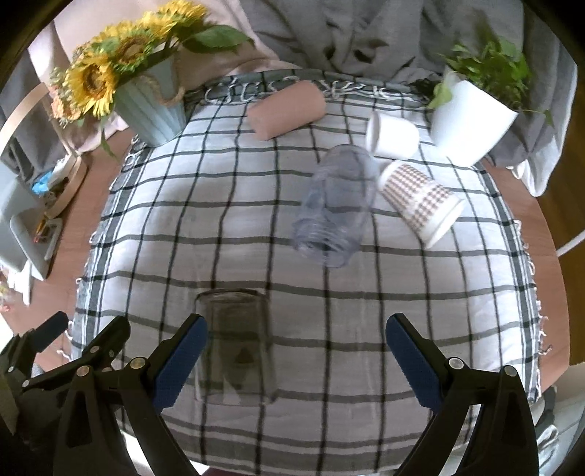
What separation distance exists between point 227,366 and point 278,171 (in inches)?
9.63

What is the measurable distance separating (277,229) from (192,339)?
179mm

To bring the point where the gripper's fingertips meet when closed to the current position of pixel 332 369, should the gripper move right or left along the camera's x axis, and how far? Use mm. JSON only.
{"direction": "right", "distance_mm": 33}

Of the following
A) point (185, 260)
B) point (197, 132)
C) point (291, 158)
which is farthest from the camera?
point (197, 132)

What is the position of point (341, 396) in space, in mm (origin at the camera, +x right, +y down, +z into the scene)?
(44, 137, 179)

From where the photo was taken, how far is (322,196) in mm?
195

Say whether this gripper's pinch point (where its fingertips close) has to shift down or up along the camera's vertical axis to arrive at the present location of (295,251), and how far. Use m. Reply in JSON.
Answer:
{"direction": "up", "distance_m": 0.036}

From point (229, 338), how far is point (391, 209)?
0.239 metres

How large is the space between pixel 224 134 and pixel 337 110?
208 millimetres

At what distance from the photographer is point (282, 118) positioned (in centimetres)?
28.5

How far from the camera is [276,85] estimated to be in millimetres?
357

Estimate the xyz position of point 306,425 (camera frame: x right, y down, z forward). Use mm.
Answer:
(10, 165, 168)

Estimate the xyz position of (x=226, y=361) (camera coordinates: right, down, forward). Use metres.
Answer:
(-0.068, 0.108, 0.195)

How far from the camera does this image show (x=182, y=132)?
35.0cm

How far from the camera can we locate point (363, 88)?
1.166 feet

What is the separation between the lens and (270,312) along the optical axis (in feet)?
0.708

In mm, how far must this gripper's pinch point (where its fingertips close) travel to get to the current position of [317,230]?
81

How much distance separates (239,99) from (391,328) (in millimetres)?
481

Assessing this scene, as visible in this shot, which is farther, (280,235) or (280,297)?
(280,235)

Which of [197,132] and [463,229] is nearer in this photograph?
[463,229]

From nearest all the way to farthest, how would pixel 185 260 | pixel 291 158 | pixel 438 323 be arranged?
1. pixel 438 323
2. pixel 185 260
3. pixel 291 158

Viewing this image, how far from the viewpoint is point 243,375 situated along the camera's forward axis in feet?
0.622

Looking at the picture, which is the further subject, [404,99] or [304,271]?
[404,99]

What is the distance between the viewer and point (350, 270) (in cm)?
23.0

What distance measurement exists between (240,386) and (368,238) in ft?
0.682

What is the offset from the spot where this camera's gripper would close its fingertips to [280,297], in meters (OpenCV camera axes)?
(-0.017, 0.010, 0.093)

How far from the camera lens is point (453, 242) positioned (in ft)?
0.787
